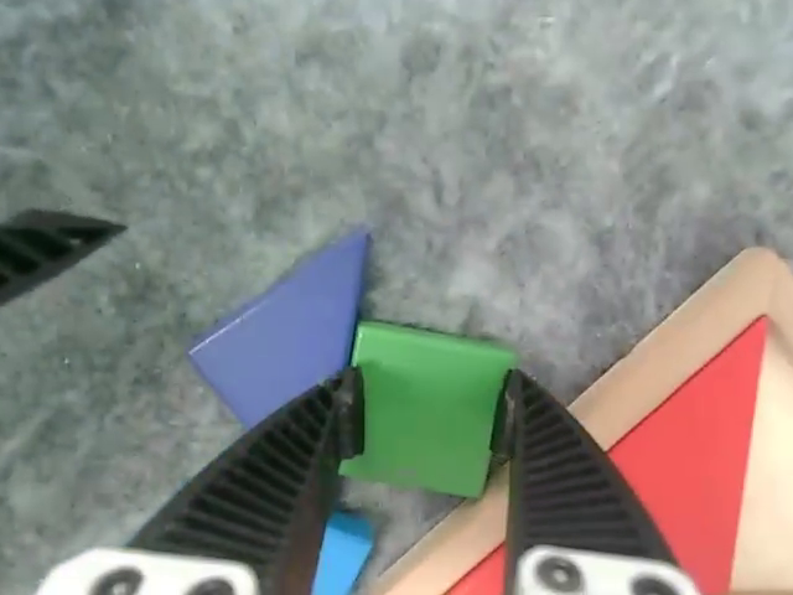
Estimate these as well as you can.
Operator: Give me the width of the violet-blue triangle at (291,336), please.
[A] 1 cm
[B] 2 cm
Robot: B
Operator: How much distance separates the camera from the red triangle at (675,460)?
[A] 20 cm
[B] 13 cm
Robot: B
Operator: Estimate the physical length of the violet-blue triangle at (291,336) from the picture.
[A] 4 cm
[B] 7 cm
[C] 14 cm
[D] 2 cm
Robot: A
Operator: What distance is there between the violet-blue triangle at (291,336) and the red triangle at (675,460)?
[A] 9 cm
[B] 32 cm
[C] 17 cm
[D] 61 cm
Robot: A
